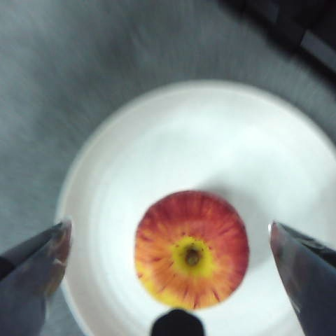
Q1. Left or right of the claw is the yellow plate located at (154,140)?
A1. left

Q2. How far away along the pointing direction is the yellow plate located at (154,140) from the gripper fingertips? (Unit: centimetres) No need to be exact.
A2. 11

